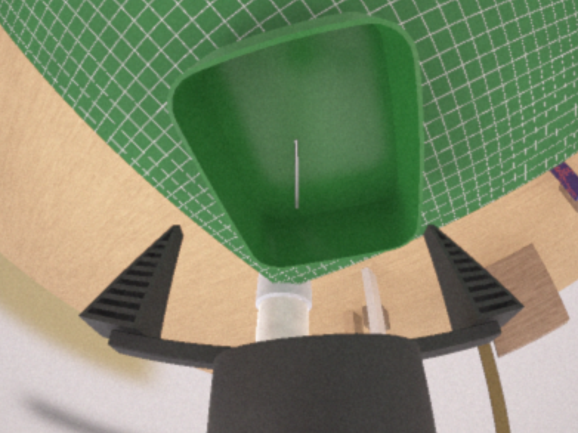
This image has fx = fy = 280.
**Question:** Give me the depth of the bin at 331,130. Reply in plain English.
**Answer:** Estimated at 23.0 cm.

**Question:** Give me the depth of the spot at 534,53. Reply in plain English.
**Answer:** Estimated at 15.4 cm.

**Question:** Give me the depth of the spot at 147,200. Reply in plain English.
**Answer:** Estimated at 155.5 cm.

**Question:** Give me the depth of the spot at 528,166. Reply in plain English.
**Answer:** Estimated at 24.3 cm.

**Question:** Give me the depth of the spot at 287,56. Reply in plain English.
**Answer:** Estimated at 18.6 cm.

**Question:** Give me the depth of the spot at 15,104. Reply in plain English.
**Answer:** Estimated at 101.7 cm.

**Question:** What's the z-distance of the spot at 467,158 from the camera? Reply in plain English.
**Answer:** I'd say 24.5 cm.

